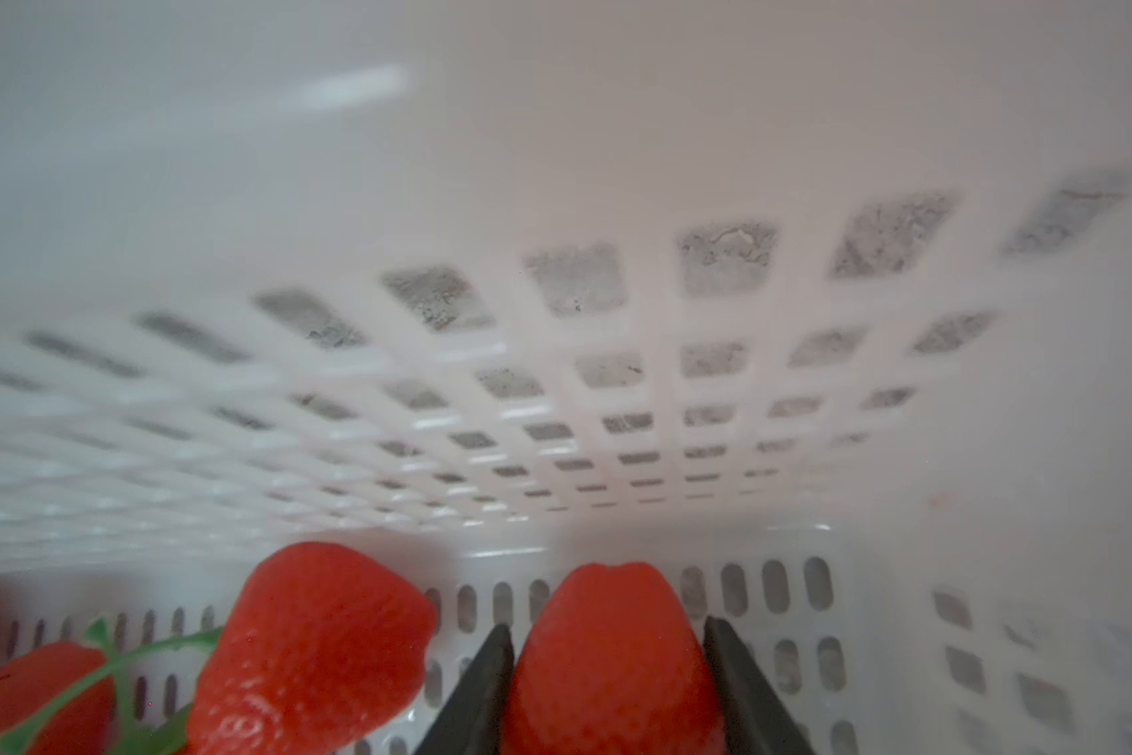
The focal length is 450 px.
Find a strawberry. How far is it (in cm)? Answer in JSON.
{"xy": [614, 720], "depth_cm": 6.7}
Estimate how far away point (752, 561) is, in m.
0.10
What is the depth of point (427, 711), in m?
0.11
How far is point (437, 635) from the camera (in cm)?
11.3
